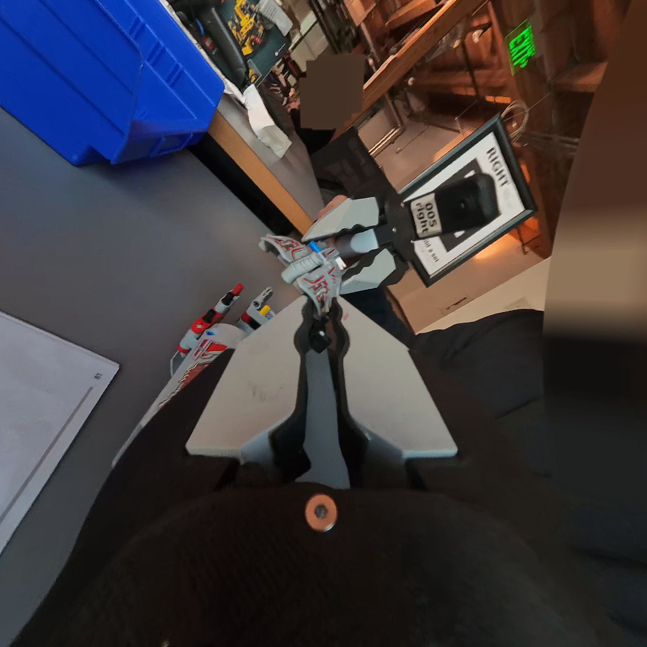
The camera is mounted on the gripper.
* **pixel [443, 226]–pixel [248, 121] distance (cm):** 45.7
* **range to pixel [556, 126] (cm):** 344.4
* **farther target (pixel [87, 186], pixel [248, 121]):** pixel [248, 121]
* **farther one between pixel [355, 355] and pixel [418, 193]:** pixel [418, 193]
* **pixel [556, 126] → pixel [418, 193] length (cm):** 449.6
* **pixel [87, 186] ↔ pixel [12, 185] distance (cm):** 5.0
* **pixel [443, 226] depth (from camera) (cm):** 27.1
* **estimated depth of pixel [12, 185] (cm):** 16.1
